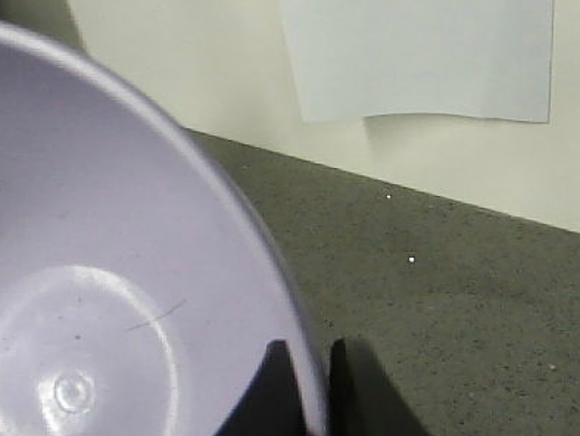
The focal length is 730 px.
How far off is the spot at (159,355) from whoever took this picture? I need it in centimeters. 16.5 centimeters
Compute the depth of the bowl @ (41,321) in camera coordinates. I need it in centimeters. 17.0 centimeters
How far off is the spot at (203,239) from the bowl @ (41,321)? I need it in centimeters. 4.9 centimeters
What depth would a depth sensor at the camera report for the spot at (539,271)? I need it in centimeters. 60.8 centimeters
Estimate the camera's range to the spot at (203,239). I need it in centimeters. 14.8 centimeters
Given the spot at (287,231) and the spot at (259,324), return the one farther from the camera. the spot at (287,231)
